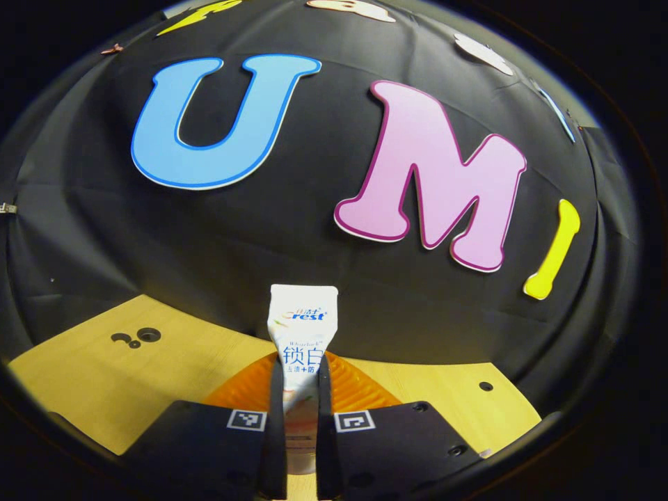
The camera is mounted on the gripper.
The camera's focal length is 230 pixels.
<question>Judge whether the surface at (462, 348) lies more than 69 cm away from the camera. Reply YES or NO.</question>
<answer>NO</answer>
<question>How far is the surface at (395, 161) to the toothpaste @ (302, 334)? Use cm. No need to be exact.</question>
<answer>It comes to 29 cm.</answer>
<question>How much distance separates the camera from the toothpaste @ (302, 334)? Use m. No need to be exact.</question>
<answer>Roughly 0.12 m from the viewpoint.</answer>
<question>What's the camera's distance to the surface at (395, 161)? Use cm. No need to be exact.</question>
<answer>I'd say 30 cm.</answer>
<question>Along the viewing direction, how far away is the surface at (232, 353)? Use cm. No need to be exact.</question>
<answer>I'd say 36 cm.</answer>
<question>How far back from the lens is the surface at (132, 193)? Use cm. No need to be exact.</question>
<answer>Estimated at 27 cm.</answer>
